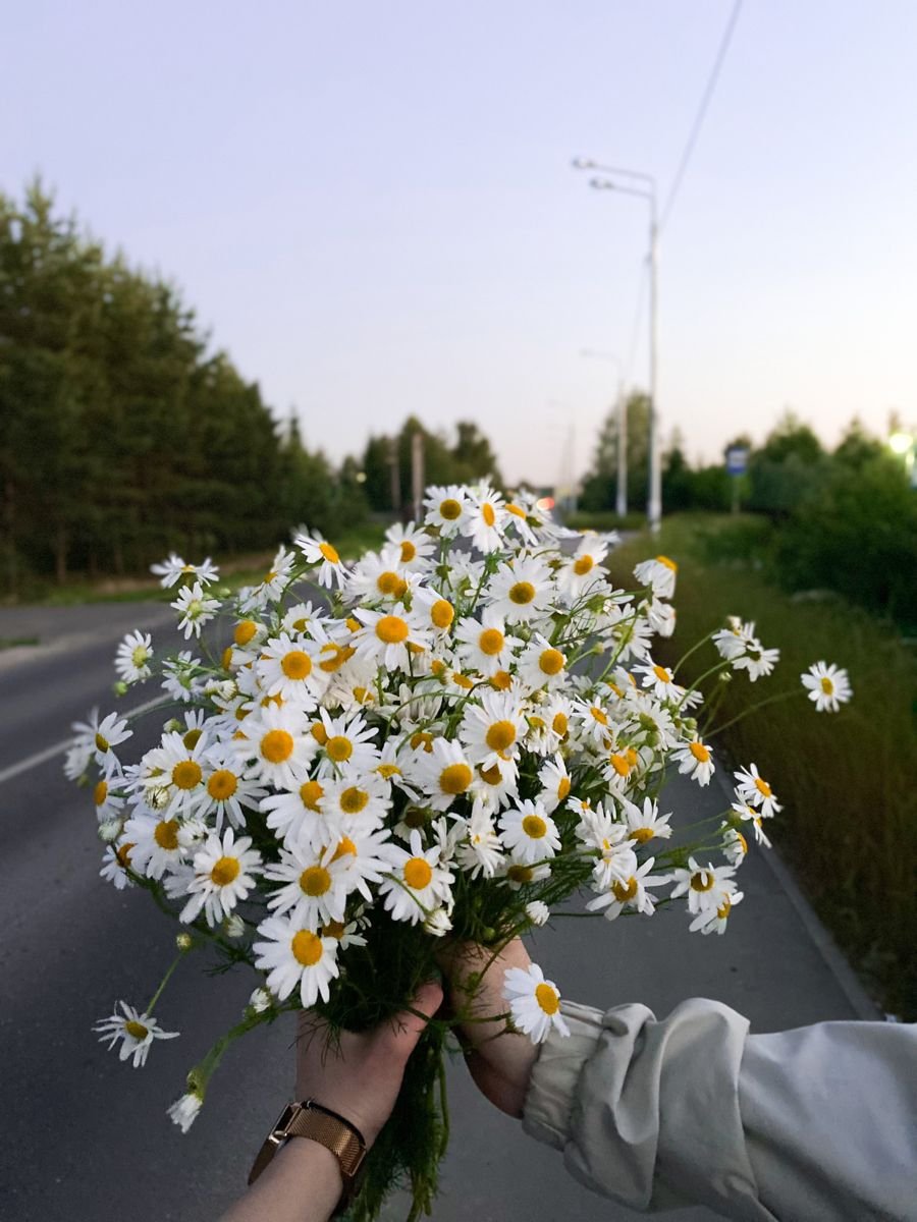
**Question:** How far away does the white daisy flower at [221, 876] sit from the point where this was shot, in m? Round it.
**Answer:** ~0.80 meters

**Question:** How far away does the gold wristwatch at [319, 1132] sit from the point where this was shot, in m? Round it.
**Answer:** ~0.86 meters

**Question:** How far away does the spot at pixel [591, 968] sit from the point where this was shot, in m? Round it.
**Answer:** ~0.95 meters

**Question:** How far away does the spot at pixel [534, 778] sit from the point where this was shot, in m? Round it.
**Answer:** ~0.88 meters

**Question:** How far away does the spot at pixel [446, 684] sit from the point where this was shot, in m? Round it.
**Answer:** ~0.85 meters

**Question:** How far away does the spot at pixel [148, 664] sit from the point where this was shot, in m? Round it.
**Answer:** ~0.96 meters

